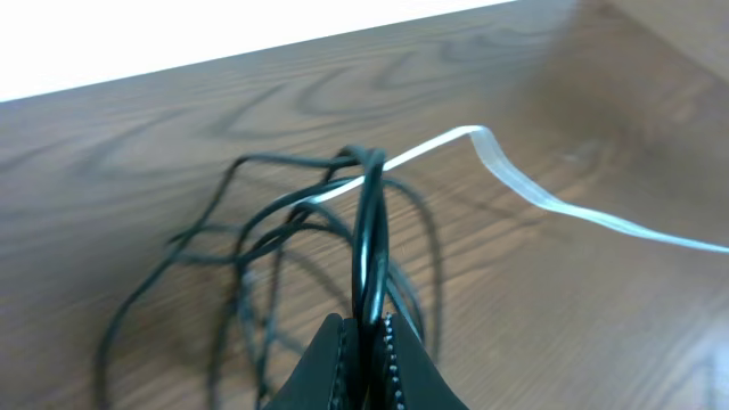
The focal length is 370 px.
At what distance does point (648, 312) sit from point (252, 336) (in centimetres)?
36.4

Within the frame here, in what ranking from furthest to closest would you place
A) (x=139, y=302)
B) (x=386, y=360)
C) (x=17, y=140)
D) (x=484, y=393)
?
(x=17, y=140)
(x=484, y=393)
(x=139, y=302)
(x=386, y=360)

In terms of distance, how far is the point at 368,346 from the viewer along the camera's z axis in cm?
8.6

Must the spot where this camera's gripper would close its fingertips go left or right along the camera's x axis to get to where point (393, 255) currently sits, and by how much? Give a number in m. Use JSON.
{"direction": "right", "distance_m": 0.024}

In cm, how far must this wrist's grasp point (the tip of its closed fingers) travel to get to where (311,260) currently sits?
21.1

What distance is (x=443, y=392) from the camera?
0.203ft

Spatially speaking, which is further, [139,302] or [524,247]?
[524,247]

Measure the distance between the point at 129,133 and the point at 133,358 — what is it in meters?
0.197

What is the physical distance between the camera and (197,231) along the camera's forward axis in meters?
0.291

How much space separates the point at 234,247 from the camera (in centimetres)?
29.1

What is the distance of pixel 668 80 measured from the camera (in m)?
0.648

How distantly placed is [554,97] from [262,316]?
0.493 metres

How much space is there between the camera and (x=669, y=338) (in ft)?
1.119

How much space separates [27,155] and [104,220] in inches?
3.54

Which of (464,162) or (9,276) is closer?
(9,276)

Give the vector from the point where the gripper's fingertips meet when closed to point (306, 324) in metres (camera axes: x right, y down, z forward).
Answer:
(-0.043, 0.054, 0.176)

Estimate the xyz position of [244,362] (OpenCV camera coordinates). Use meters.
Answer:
(-0.083, 0.106, 0.247)

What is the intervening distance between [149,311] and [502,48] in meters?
0.578

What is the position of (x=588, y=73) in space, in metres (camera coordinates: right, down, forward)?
(0.357, -0.213, 0.593)

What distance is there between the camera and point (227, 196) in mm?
315

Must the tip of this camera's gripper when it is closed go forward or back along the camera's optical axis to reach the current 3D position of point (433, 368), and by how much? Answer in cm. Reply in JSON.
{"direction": "back", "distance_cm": 2.6}

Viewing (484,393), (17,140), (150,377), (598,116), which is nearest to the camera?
(150,377)

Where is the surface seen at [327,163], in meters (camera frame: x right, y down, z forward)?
(-0.038, -0.039, 0.350)

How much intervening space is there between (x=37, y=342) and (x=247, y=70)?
0.306 metres

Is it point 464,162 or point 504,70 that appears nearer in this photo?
point 464,162

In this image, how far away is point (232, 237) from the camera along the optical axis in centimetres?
29.6

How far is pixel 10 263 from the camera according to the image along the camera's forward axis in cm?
24.8
